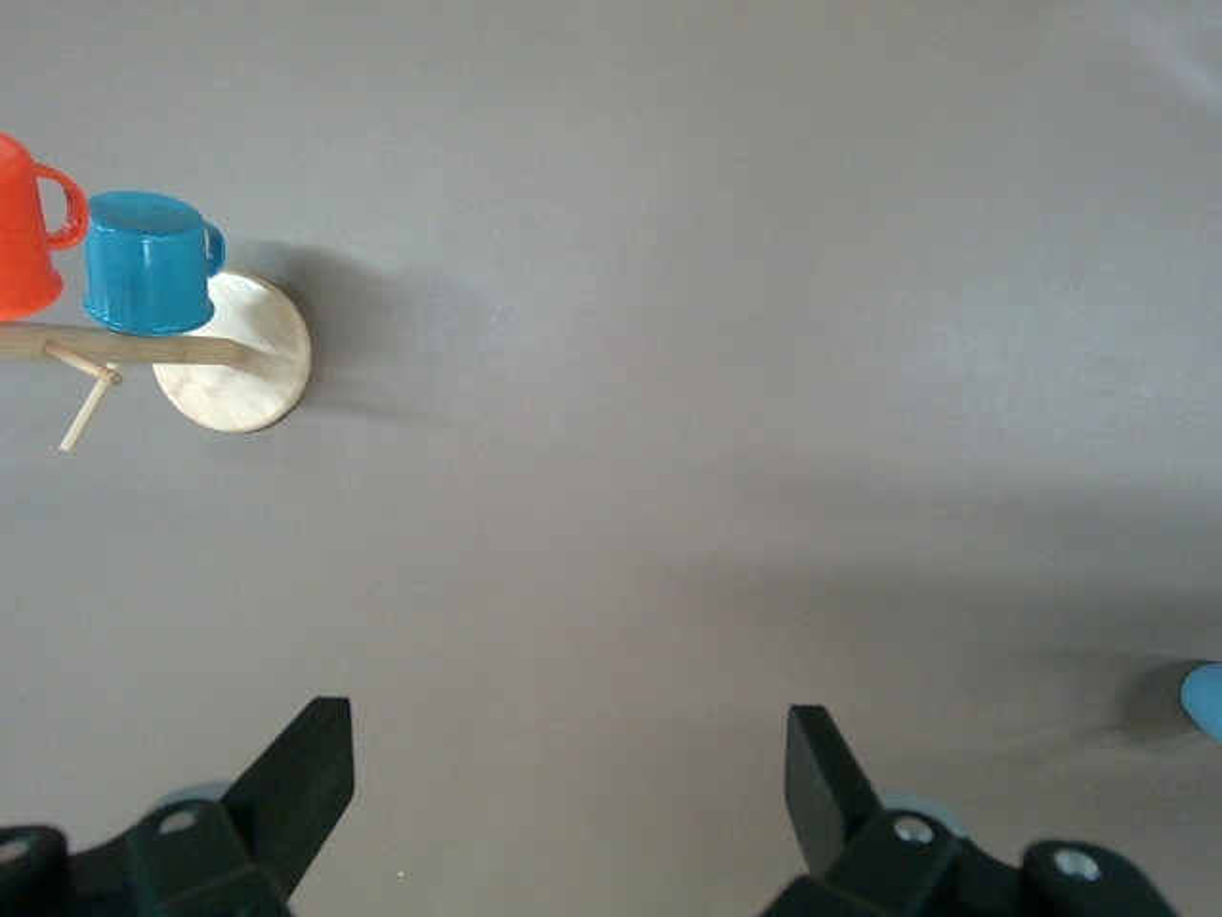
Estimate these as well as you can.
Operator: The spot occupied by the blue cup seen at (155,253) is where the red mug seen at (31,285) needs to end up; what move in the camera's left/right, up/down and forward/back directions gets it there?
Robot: 0.0 centimeters right, then 4.3 centimeters up, then 9.5 centimeters forward
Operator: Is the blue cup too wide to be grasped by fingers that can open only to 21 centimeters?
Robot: no
